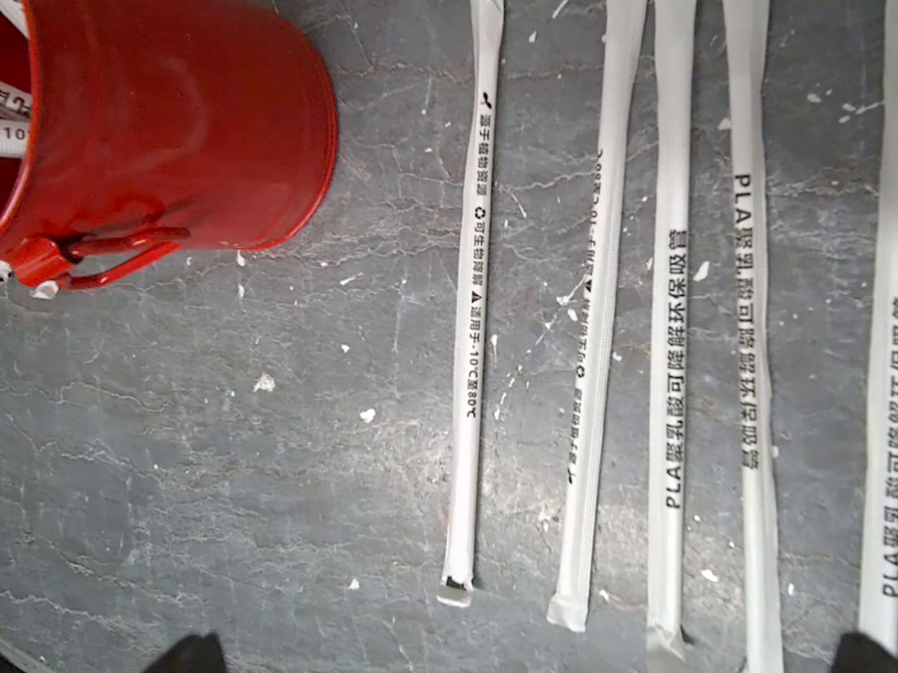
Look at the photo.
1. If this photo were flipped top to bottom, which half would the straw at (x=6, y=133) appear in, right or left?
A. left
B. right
A
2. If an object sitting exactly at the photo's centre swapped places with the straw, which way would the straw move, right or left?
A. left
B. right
B
